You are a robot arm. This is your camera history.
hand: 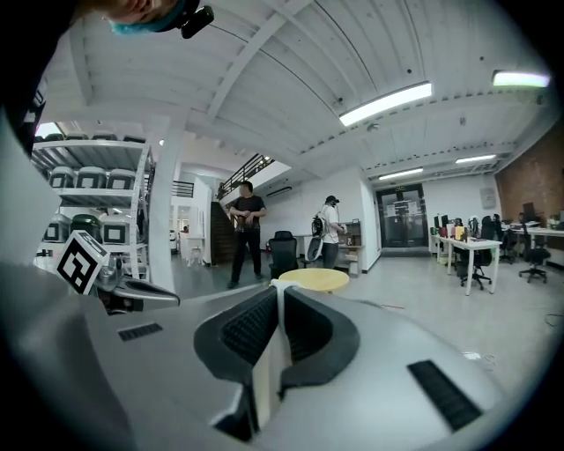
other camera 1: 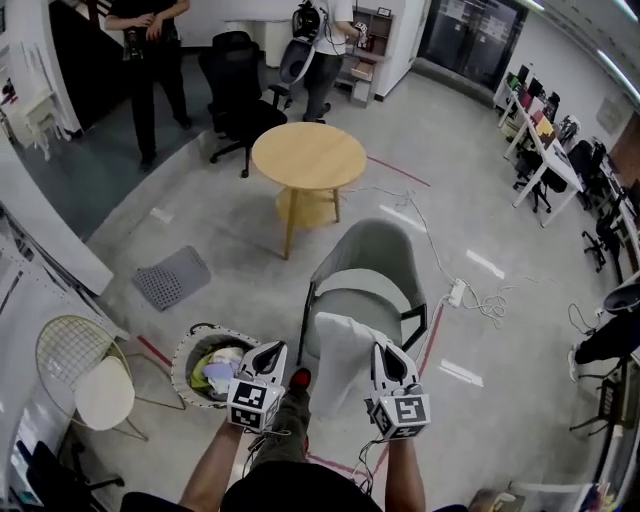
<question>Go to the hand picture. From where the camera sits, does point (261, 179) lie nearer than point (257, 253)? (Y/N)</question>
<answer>N</answer>
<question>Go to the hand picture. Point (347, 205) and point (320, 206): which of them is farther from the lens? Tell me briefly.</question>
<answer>It's point (320, 206).</answer>
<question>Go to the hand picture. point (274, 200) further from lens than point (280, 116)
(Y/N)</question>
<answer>Y</answer>
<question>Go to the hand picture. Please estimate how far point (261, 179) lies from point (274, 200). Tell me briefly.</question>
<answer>About 4.9 ft.</answer>
